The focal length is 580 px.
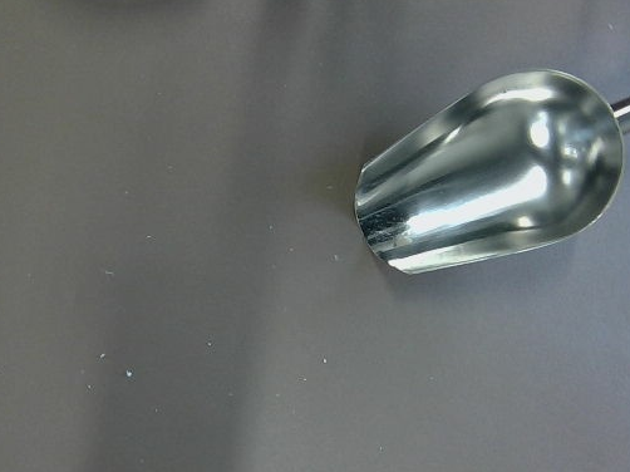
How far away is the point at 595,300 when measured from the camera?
0.352 metres

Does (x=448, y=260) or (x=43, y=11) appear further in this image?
(x=43, y=11)

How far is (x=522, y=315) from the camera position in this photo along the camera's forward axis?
0.351 meters

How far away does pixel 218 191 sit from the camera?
35.4 cm

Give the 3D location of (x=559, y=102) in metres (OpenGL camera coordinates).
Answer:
(0.134, 0.074, -0.322)

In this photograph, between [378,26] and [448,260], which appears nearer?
[448,260]

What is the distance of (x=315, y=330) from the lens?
13.74 inches

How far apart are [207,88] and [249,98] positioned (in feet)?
0.087

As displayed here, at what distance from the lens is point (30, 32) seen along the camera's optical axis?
14.17 inches

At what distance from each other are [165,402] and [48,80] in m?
0.210

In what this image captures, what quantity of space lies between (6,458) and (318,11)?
1.083 feet

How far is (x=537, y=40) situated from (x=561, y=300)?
161mm

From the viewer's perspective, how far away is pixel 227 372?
1.137ft

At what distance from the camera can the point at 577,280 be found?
35.3 cm

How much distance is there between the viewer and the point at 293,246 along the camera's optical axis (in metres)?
0.352

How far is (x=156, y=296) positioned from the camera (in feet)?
1.146

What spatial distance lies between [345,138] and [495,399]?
0.181 metres

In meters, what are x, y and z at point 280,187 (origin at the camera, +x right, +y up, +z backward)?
(-0.021, 0.030, -0.355)

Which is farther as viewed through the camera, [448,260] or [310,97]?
[310,97]

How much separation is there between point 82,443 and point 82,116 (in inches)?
7.81

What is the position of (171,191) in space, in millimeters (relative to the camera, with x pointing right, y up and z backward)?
(-88, 27, -354)
